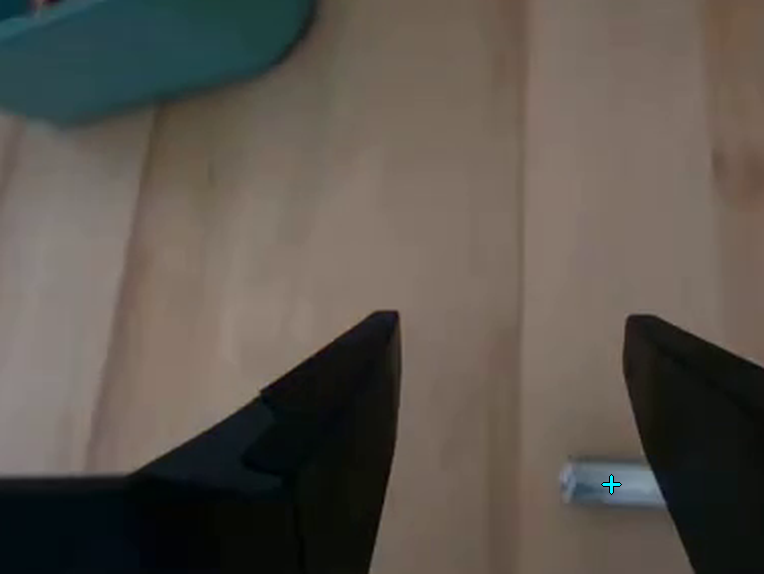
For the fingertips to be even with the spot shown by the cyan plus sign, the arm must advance 0.020 metres.
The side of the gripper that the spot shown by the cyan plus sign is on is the right.
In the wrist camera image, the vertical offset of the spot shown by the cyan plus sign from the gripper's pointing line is 0.047 metres down.
